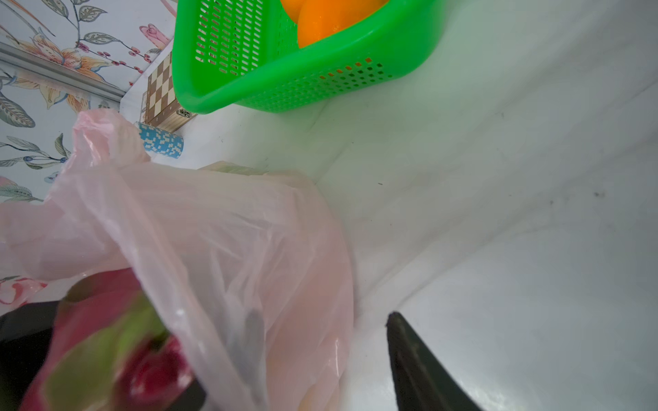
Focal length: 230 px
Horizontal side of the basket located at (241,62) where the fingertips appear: right
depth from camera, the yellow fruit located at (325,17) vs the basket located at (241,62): closer
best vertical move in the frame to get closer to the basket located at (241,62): up
